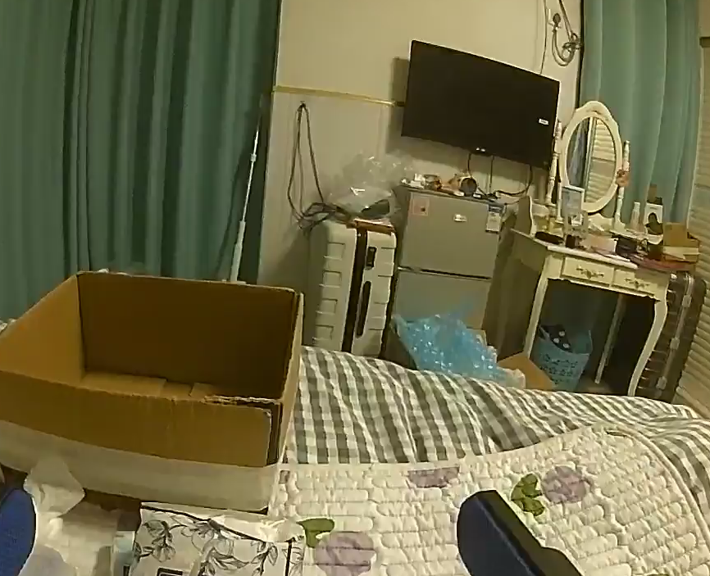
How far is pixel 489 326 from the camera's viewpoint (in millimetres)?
2095

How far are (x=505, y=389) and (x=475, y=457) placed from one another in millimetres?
192

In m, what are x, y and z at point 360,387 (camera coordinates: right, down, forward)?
(0.007, 0.101, 0.513)

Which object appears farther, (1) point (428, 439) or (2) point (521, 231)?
(2) point (521, 231)

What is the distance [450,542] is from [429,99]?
194.5cm

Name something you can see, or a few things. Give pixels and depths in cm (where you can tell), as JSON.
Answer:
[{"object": "dressing table", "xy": [598, 277], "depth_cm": 190.0}, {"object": "cardboard box", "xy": [138, 383]}, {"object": "television", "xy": [480, 100], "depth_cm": 202.2}, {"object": "small fridge", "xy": [447, 251], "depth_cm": 184.3}]

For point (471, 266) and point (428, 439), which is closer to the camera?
point (428, 439)

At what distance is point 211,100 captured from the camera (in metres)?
2.001

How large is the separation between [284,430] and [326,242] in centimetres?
148.7

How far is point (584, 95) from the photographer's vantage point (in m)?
2.093

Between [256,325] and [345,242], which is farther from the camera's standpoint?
[345,242]

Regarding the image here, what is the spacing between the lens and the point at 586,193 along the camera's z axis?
217.4 centimetres

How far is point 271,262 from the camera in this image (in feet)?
7.052

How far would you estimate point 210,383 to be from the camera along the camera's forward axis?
0.458m

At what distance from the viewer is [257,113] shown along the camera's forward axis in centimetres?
204.4

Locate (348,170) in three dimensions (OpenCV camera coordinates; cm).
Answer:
(-1.8, -48.7, 206.2)

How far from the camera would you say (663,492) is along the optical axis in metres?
0.329

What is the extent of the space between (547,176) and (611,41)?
0.814 meters
